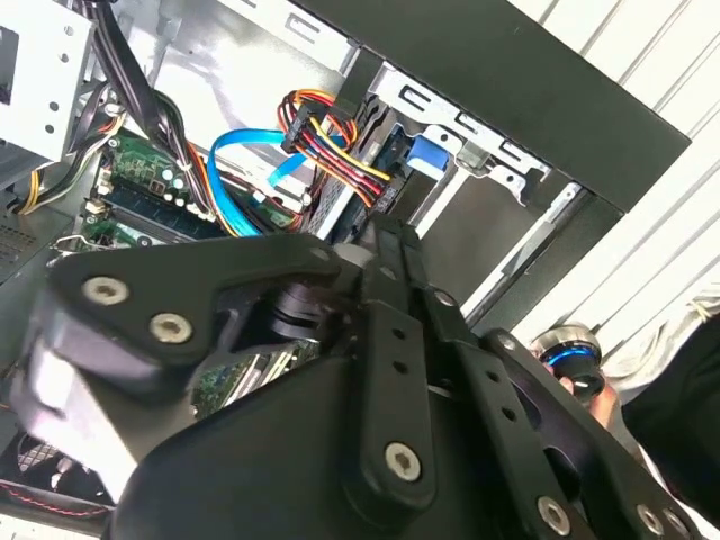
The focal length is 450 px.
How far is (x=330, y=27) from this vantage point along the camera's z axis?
0.152m

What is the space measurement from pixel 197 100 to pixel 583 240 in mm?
279

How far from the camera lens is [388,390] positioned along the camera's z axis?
0.243ft

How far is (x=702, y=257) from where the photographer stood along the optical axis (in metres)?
0.412

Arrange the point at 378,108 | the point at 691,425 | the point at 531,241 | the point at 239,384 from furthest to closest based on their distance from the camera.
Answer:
1. the point at 691,425
2. the point at 239,384
3. the point at 378,108
4. the point at 531,241

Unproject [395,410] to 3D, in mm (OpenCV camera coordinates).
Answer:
(6, 23, 71)

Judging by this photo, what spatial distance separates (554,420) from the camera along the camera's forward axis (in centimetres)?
10.1

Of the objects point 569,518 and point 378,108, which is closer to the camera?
point 569,518

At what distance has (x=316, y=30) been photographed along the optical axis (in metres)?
0.153

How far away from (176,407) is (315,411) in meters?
0.022

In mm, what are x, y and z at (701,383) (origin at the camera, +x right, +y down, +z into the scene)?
(548, 184, 703)

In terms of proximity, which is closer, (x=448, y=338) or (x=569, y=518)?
(x=569, y=518)

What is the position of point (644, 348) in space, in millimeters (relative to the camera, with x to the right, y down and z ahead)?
(474, 133, 732)

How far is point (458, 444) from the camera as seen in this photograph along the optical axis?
0.265 ft

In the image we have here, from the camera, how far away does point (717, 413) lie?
2.224 feet

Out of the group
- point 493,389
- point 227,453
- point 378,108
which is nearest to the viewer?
point 227,453

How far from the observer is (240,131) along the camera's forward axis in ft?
0.701

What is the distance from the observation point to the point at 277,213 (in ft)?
1.098

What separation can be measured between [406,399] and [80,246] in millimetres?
365

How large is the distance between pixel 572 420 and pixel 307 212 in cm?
21.6

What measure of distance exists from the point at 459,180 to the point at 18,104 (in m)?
0.183

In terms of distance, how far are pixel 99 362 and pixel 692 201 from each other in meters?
0.461
